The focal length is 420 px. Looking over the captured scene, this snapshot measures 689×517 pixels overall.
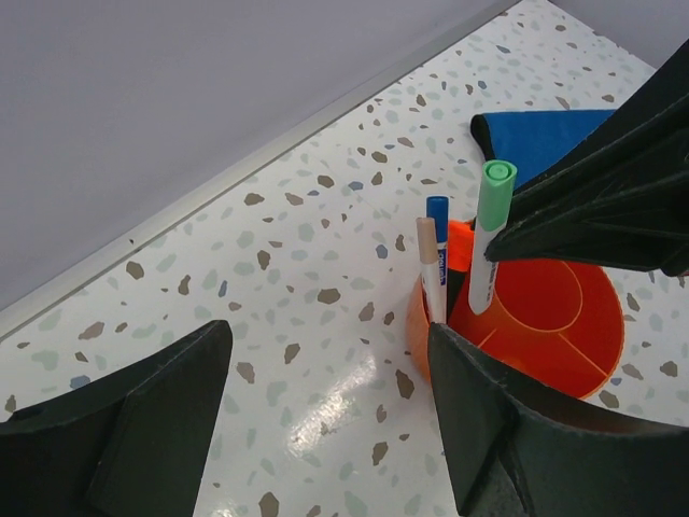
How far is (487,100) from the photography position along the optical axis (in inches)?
21.06

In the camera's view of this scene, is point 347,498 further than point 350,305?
No

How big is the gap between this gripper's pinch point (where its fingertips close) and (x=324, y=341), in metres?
0.224

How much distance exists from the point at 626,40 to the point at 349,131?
0.521 m

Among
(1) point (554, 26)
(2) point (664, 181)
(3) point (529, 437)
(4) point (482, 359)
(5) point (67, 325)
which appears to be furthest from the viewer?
(1) point (554, 26)

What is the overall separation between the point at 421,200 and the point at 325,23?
20.6 cm

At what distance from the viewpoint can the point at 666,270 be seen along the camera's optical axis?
0.183 metres

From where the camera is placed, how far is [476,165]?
0.483 metres

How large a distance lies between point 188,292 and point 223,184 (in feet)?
0.399

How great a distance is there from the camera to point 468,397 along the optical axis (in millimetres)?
101

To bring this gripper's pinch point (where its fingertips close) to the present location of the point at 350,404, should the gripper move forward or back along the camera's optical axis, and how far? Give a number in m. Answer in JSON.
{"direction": "forward", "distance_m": 0.197}

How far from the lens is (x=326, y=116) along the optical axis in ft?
1.616

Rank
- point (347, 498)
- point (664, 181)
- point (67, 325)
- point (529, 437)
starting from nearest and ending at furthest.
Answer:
point (529, 437) < point (664, 181) < point (347, 498) < point (67, 325)

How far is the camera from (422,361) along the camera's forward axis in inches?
12.95

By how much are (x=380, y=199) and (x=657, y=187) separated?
0.306m

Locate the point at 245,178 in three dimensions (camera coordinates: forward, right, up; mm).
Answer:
(435, -109, 87)

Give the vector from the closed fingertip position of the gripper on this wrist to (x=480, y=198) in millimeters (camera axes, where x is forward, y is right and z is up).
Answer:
(16, 59, 49)

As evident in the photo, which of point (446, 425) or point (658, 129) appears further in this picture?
point (658, 129)

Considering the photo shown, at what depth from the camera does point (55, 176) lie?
321mm

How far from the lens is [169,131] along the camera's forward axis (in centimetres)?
37.4

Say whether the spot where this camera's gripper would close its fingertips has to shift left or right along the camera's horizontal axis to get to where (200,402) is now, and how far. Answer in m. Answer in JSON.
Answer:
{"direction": "left", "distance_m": 0.034}

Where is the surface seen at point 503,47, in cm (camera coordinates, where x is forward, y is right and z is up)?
(59.0, 21.6, 30.4)

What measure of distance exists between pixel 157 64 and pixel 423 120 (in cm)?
30.1

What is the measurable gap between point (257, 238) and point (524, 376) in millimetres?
338

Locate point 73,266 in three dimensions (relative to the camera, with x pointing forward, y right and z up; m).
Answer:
(0.377, -0.252, -0.004)

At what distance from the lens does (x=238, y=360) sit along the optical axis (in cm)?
35.0

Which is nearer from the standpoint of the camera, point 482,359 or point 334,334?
point 482,359
